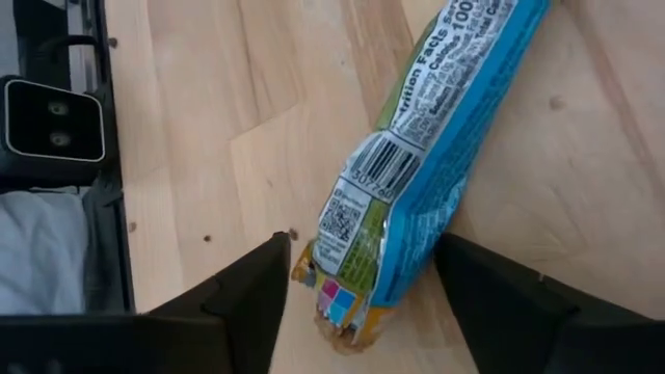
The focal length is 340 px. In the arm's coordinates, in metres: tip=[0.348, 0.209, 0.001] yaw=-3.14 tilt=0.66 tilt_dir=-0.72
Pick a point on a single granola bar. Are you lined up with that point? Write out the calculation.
Single granola bar: pixel (416, 177)
Going straight down, the gripper lands at: (367, 245)
Offset right in the image ≈ 0.021 m
Offset up in the image ≈ 0.020 m
Image right, in the arm's axes = (cos(yaw), sin(yaw)) = (cos(-3.14), sin(-3.14)) = (-1.000, -0.002)
Image up, in the arm's axes = (-sin(yaw), cos(yaw)) = (0.002, -1.000)
Move = offset right * image right + offset up * image up = 0.021 * (-1.000, -0.002) + 0.020 * (0.002, -1.000) = (-0.021, -0.020) m
Goal = tip + move = (0.348, 0.209) + (-0.021, -0.020) = (0.327, 0.189) m
Distance to move = sqrt((-0.021)^2 + (-0.020)^2) = 0.029 m
Lined up (within 0.02 m)? 0.029 >= 0.02, so no
